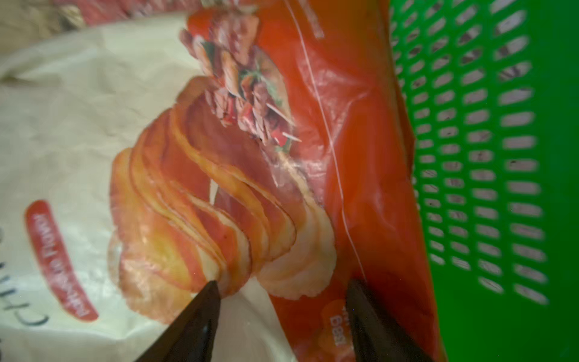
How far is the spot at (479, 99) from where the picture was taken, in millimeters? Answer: 77 mm
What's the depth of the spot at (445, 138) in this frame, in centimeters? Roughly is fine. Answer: 9 cm
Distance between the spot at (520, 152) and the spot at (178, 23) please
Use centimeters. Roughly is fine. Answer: 14 cm
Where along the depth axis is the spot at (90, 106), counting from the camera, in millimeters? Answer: 89 mm
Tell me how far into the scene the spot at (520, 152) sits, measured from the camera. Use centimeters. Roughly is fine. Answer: 7 cm
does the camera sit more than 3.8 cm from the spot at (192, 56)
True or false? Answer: True
